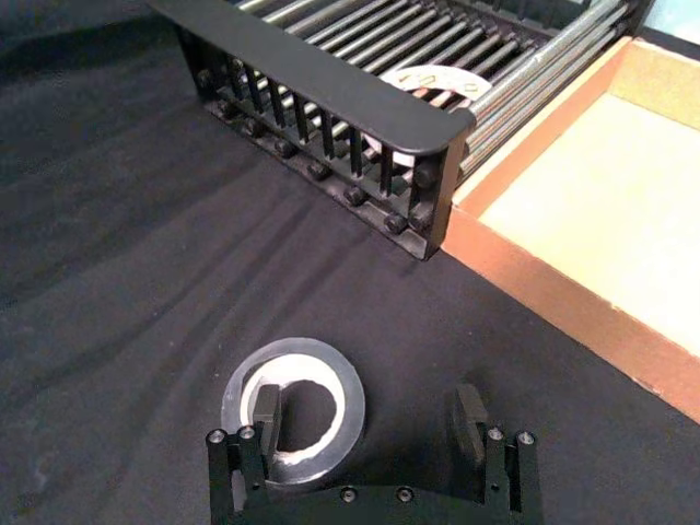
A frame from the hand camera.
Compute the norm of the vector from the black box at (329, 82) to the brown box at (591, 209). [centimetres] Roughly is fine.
roughly 17 centimetres

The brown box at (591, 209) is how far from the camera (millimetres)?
252 millimetres.

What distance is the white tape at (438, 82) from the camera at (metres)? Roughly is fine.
I'd say 0.30 metres.

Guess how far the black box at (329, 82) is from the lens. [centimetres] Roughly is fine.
Roughly 19 centimetres.

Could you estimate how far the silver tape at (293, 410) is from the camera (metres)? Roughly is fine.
Close to 0.20 metres.

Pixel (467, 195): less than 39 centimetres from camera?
Yes

